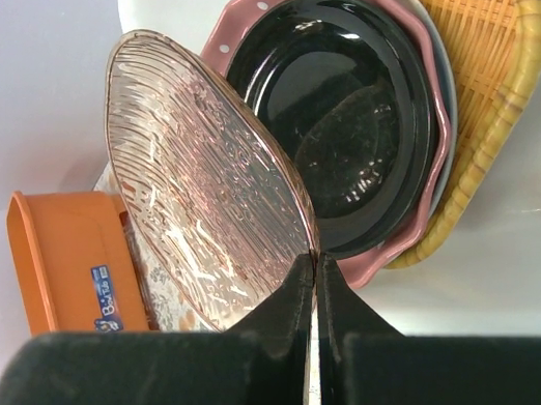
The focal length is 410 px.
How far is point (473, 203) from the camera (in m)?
0.283
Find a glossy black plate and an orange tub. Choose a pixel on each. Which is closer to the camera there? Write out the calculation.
Glossy black plate: pixel (325, 68), depth ≈ 23.0 cm
Orange tub: pixel (69, 252), depth ≈ 68.0 cm
Comparison: 23.0 < 68.0
Closer to the camera: glossy black plate
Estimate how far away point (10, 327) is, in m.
0.850
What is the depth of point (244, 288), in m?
0.192
